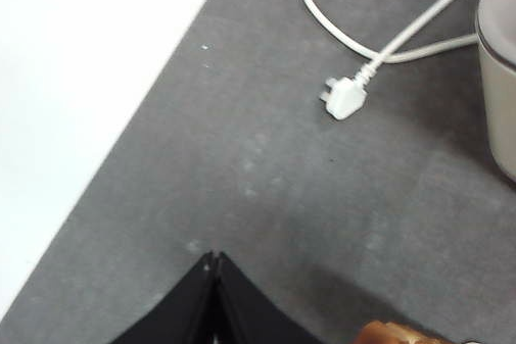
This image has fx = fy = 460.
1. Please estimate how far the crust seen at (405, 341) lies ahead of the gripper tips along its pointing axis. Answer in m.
0.102 m
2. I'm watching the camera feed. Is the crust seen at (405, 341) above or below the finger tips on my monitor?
below
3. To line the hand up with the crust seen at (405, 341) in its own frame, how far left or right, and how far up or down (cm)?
right: 10.3 cm, down: 10.4 cm
